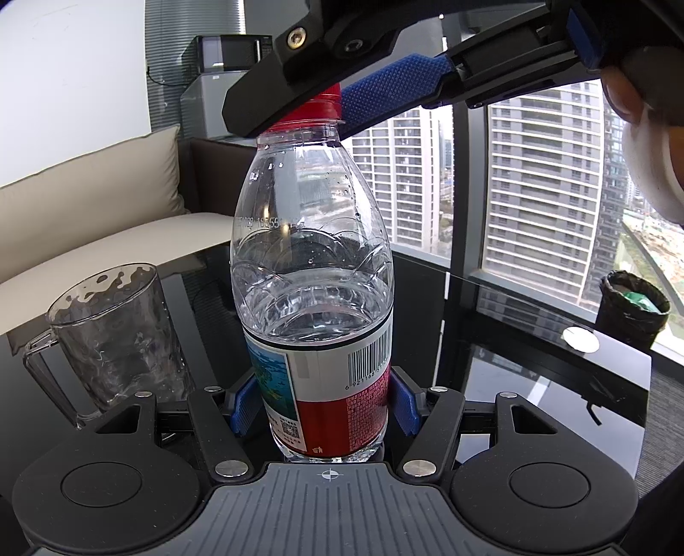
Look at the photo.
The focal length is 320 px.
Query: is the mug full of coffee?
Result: No, the clear glass mug looks empty.
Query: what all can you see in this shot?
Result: A clear bottle with a red cap, a glass mug, a glossy black table, a sofa, a bin, black gripper parts and tall buildings outside the windows.
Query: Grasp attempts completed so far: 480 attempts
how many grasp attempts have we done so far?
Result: We've done 480 grasp attempts so far.
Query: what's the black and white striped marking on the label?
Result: It's a barcode.
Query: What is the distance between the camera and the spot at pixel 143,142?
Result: 1017 mm.
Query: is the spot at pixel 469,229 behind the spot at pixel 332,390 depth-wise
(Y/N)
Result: Y.
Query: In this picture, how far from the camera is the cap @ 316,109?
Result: 91 mm.
